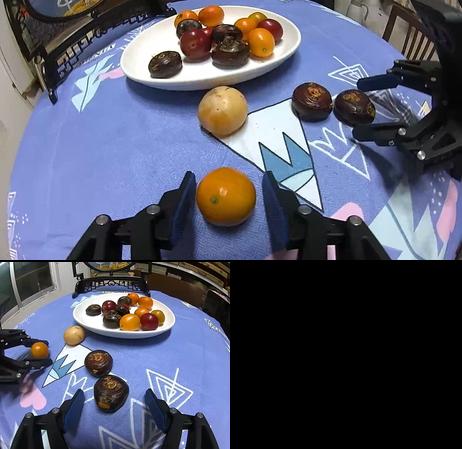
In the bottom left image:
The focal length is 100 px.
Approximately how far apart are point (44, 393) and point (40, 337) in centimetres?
17.2

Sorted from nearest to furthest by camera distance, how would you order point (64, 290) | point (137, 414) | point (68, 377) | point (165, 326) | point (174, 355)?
point (137, 414)
point (68, 377)
point (174, 355)
point (165, 326)
point (64, 290)

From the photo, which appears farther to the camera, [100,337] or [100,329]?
[100,337]

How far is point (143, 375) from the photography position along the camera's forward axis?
141 mm

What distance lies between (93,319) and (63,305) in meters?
0.250

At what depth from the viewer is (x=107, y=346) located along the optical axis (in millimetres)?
180

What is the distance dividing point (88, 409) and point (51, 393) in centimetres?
6.3

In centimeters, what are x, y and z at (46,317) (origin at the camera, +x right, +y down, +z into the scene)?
(-25.6, -15.0, 30.2)

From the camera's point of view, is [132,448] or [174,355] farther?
[174,355]

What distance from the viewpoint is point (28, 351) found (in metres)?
0.182

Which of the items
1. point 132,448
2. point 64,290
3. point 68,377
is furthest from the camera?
point 64,290

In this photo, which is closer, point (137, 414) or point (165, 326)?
point (137, 414)

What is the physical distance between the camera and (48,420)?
0.053m

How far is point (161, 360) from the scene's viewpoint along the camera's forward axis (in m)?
0.157

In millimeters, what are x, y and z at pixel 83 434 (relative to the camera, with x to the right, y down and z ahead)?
(-37, 90, 87)

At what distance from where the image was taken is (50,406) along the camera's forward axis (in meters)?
0.108

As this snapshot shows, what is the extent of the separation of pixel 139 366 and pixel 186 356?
101 mm

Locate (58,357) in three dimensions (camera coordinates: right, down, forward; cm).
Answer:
(-10.3, 0.3, 16.7)

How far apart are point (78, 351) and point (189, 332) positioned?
27.5cm

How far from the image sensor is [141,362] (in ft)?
0.511

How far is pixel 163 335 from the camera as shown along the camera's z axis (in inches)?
7.95

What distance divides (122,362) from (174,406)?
10.2 centimetres

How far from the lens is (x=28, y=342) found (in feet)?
0.471
